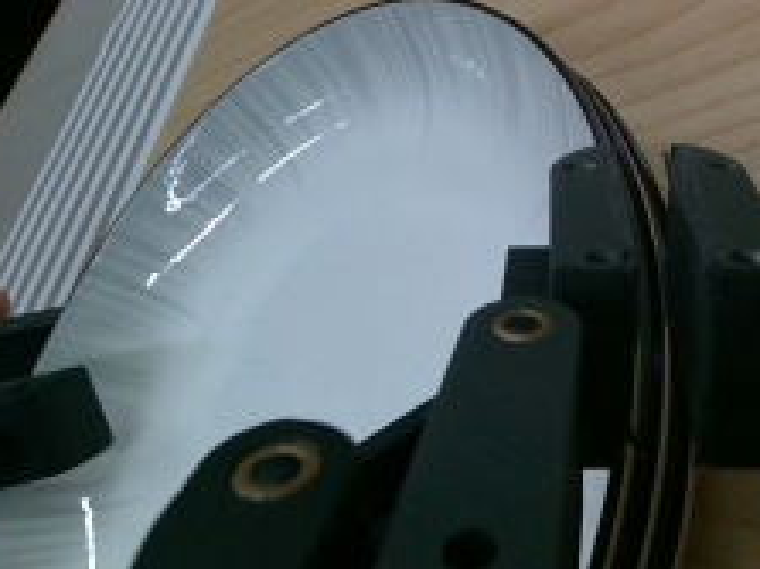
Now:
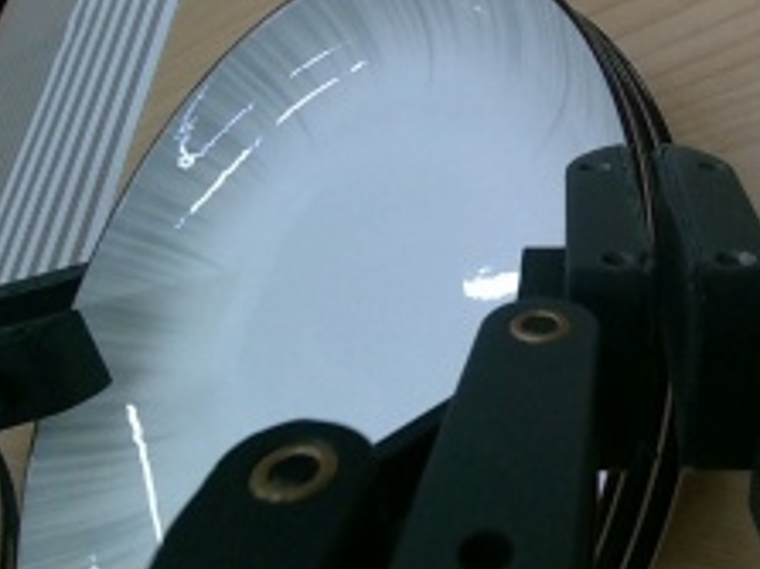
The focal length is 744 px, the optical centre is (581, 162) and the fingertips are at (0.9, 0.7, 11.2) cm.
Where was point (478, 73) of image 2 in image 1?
[474, 132]
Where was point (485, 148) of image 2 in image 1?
[476, 219]
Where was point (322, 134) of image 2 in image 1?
[314, 186]
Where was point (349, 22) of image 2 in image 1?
[347, 70]
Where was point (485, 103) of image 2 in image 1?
[479, 170]
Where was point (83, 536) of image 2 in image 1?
out of view
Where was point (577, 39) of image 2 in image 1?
[573, 103]
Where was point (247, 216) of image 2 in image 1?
[233, 267]
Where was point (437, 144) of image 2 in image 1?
[428, 209]
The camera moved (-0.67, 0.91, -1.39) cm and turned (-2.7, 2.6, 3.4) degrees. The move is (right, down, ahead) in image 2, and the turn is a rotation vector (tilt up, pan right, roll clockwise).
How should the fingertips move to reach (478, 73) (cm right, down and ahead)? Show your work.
Same point in image 1: (474, 132)
Lens distortion: small
Corrected for the turn = (474, 132) rotated by (2.7, -2.6, -3.4) degrees = (436, 104)
Disparity in x = 436 - 478 = -42 px
Pixels from centre = 436 - 581 = -145 px
Depth = (focal length · move right - pixels from centre · move ahead) / disparity = (744 · (-0.67) - (-145) · (-1.39)) / (-42) = (-498.48 - 201.55) / (-42) = -700.03 / (-42) = 16.7 cm
Right of the camera = (x - centre x) · depth / focal length = (478 - 581) · 16.7 / 744 = -2.3 cm
Down from the camera = (y - centre y) · depth / focal length = (73 - 162) · 16.7 / 744 = -2.0 cm
Offset = (right, down, depth) - fingertips = (-2.3, -2.0, 16.7) - (0.9, 0.7, 11.2) = (-3.2, -2.7, 5.5) cm
Would closing now pinch that exact spot? no
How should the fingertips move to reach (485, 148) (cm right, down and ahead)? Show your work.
Same point in image 1: (476, 219)
Lens distortion: small
Corrected for the turn = (476, 219) rotated by (2.7, -2.6, -3.4) degrees = (444, 191)
Disparity in y = 191 - 148 = 43 px
Pixels from centre = 191 - 162 = 29 px
Depth = (focal length · move down - pixels from centre · move ahead) / disparity = (744 · 0.91 - 29 · (-1.39)) / 43 = (677.04 - (-40.31)) / 43 = 717.35 / 43 = 16.7 cm
Right of the camera = (x - centre x) · depth / focal length = (485 - 581) · 16.7 / 744 = -2.2 cm
Down from the camera = (y - centre y) · depth / focal length = (148 - 162) · 16.7 / 744 = -0.3 cm
Offset = (right, down, depth) - fingertips = (-2.2, -0.3, 16.7) - (0.9, 0.7, 11.2) = (-3.1, -1.0, 5.5) cm
Would closing now pinch that exact spot? no
